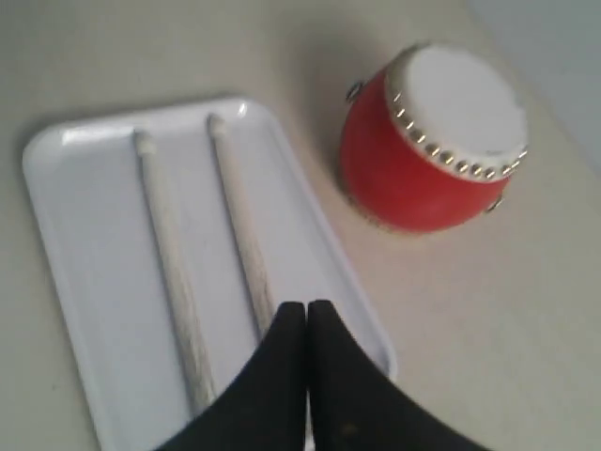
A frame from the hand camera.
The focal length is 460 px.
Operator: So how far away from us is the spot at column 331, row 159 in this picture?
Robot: Around 414 mm.
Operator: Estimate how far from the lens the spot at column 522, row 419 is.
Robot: The camera is 359 mm from the spot at column 522, row 419.
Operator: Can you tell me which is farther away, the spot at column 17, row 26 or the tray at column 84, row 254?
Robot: The spot at column 17, row 26 is further away.
